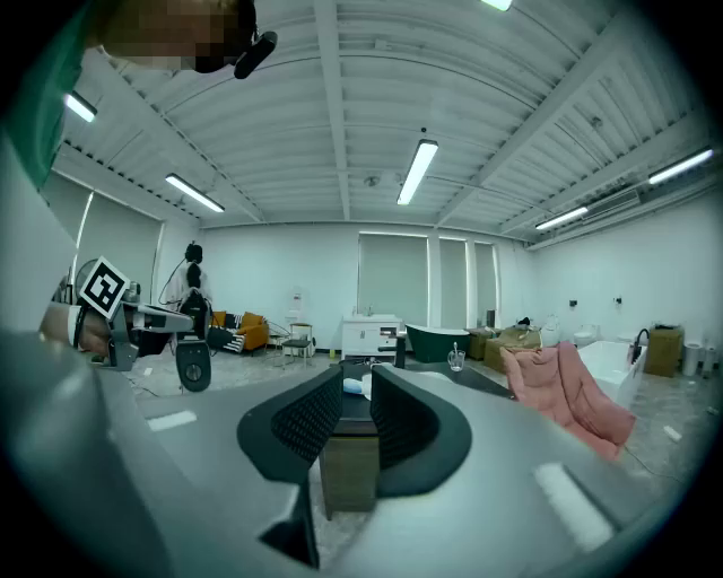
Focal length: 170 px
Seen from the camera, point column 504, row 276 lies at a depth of 3.32 meters.
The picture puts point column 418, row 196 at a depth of 2.67 meters.
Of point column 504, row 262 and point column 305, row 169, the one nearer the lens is point column 305, row 169.
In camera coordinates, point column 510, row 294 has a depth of 3.26 meters.
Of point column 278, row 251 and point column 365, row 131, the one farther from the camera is point column 278, row 251.
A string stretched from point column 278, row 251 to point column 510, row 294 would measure 5.39 meters.
